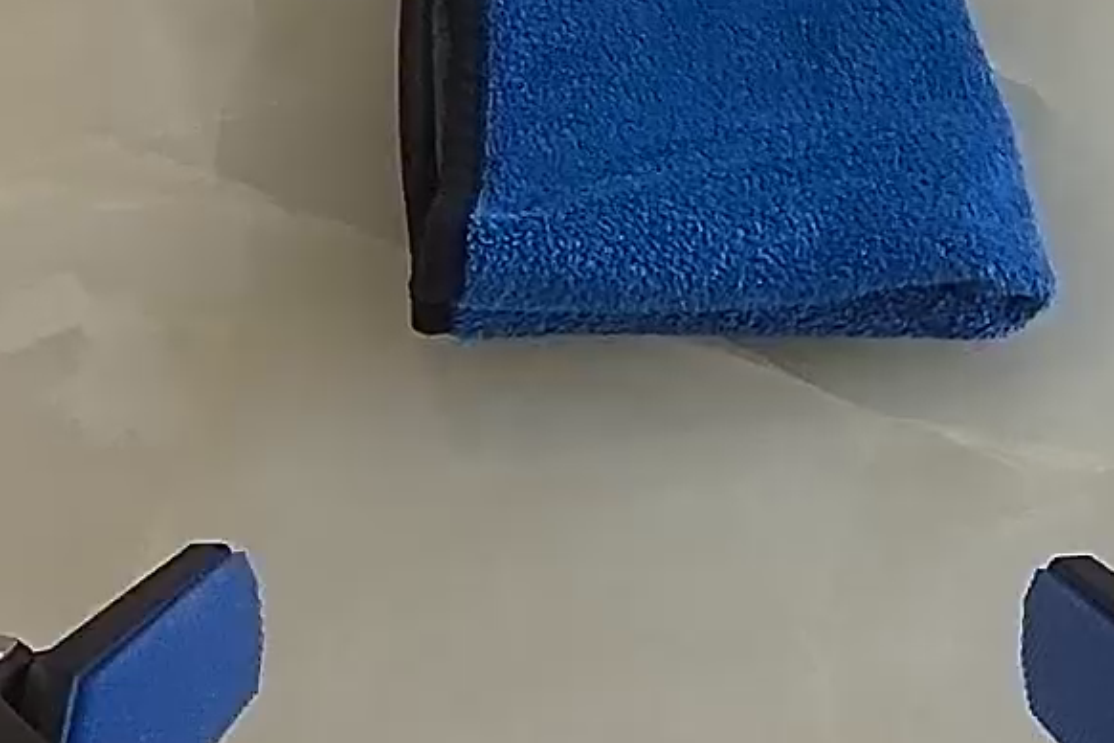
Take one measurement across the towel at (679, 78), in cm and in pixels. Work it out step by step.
Real size: about 14.8 cm
Opposite edges: (402, 82), (989, 74)
Apparent size = sqrt((989 - 402)^2 + (82 - 74)^2) = 587 px
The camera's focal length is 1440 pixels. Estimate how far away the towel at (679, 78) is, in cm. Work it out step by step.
Distance from the camera = focal length * real size / apparent size = 1440 * 14.8 / 587 = 36.3 cm
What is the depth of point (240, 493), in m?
0.293
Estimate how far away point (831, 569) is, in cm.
28.5
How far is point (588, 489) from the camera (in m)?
0.297
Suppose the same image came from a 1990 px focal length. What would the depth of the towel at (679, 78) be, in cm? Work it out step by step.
Distance from the camera = focal length * real size / apparent size = 1990 * 14.8 / 587 = 50.2 cm
